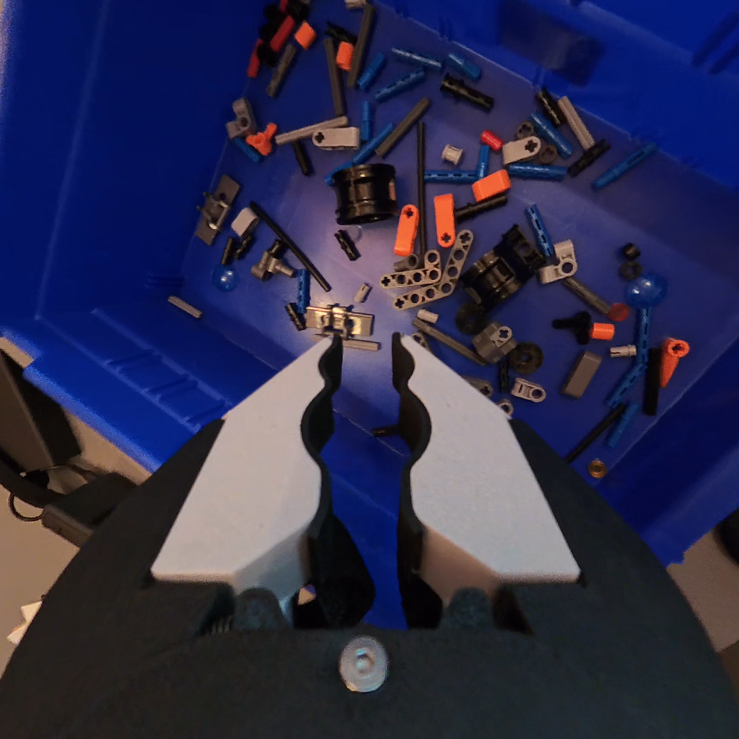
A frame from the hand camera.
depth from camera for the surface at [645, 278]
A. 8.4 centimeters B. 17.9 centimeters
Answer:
B.
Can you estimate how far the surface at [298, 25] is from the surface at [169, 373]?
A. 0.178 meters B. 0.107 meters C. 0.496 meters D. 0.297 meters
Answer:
A.
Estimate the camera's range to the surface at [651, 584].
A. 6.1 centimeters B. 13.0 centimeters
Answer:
A.
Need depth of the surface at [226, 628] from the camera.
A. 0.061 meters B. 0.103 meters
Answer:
A.
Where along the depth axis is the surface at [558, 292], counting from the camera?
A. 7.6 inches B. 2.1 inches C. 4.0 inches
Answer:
A.
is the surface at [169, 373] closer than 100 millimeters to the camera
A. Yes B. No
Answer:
B.
